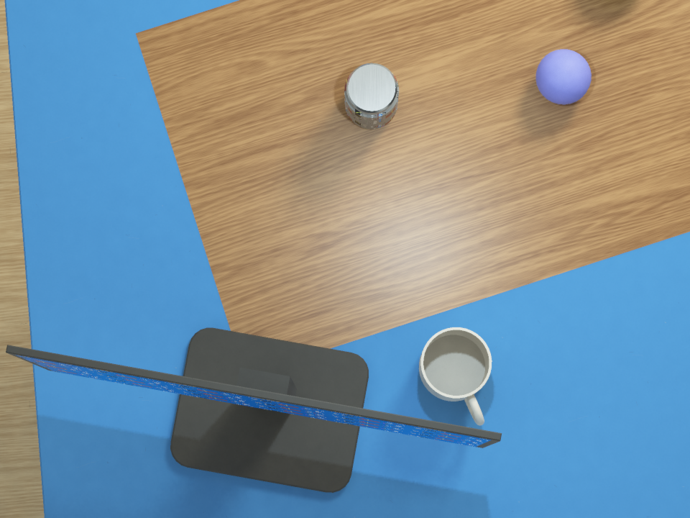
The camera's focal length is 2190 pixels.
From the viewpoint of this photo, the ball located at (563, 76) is 2.61 m away.
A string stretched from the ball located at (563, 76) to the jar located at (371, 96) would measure 0.24 m.
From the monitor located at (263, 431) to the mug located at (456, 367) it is 0.24 m.
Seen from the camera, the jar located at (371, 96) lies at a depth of 2.57 m.
